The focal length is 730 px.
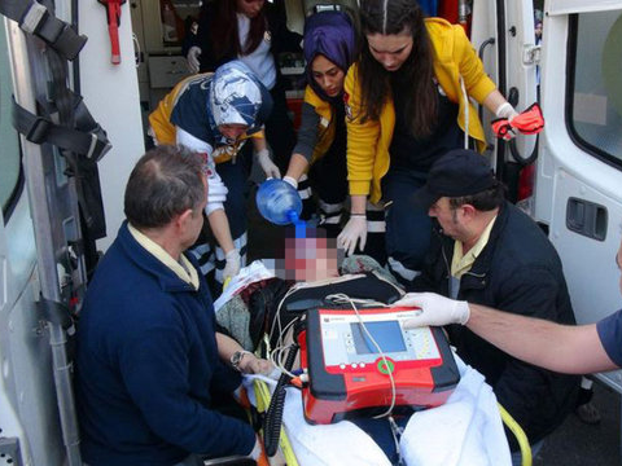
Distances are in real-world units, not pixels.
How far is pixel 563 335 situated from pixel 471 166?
597mm

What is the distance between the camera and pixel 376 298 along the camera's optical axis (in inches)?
92.8

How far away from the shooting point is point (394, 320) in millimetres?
1995

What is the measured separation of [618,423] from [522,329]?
131 cm

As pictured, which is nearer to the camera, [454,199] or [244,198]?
[454,199]

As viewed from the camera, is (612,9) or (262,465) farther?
(612,9)

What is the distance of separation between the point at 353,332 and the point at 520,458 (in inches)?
26.1

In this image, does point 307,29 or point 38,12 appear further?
point 307,29

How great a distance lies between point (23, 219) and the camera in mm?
1963

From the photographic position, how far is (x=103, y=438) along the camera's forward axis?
1.93 m

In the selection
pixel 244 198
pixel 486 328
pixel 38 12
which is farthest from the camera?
pixel 244 198

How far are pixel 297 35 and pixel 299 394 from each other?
2398mm

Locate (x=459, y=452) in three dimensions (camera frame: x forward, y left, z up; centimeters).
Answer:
(169, -35, -51)

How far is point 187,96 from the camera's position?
9.79 feet

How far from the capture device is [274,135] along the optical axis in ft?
12.4

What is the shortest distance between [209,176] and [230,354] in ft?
2.81

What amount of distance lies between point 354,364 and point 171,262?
1.74 ft

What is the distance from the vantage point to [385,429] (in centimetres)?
187

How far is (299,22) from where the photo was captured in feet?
15.2

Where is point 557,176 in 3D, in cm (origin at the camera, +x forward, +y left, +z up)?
(283, -97, 22)

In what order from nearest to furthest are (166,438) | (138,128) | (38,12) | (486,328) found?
1. (38,12)
2. (166,438)
3. (486,328)
4. (138,128)

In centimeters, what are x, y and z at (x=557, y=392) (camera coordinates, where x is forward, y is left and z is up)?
(222, -76, -49)

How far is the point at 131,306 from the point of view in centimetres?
177
